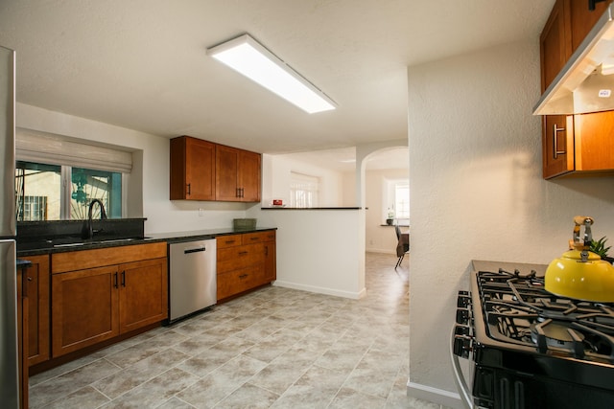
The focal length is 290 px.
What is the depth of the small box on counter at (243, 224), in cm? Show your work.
Edge pixels: (232, 224), (256, 224)
Real size ≈ 37.5 cm
Size in pixels = 256 − 232 = 24 px
Distance from the camera = focal length × real size ÷ size in pixels = 290 × 37.5 ÷ 24 = 453.1 cm
